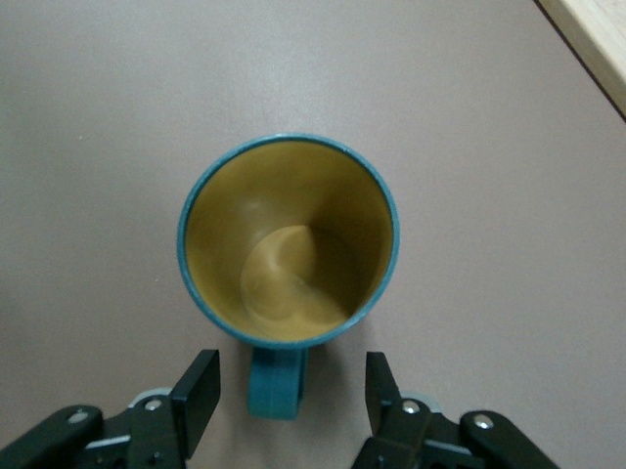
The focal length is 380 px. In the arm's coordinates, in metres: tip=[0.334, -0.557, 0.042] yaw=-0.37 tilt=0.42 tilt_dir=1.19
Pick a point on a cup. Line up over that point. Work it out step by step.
Cup: pixel (289, 239)
Going straight down, the gripper lands at: (292, 381)
Gap right in the picture ≈ -0.005 m
Gap up in the picture ≈ 0.081 m
Picture right, in the arm's axes = (cos(yaw), sin(yaw)) = (cos(-0.37), sin(-0.37)) = (0.932, -0.362)
Picture up, in the arm's axes = (-sin(yaw), cos(yaw)) = (0.362, 0.932)
Move = gap right × picture right + gap up × picture up = -0.005 × (0.932, -0.362) + 0.081 × (0.362, 0.932) = (0.025, 0.077) m
New position = tip + move = (0.334, -0.557) + (0.025, 0.077) = (0.359, -0.480) m
Length of the move = √(0.025² + 0.077²) = 0.081 m
Lined up before the move (within 0.02 m)? 0.081 ≥ 0.02, so no
